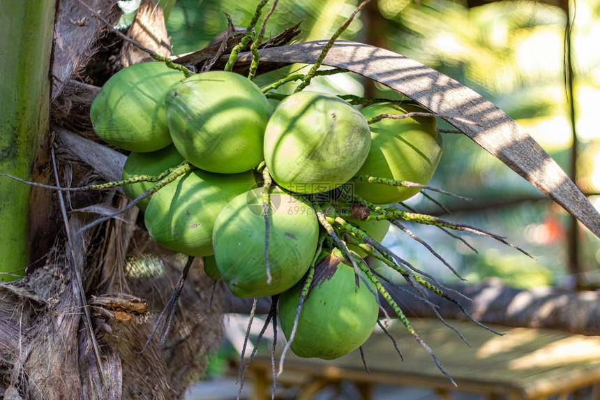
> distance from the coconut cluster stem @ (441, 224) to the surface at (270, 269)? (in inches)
Close to 13 in.
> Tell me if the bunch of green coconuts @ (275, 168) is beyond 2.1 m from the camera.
No.
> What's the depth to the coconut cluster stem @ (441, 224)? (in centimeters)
Around 165 cm.
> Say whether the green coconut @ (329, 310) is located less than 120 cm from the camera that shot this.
No.
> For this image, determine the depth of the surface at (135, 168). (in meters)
The surface at (135, 168) sits about 1.81 m away.
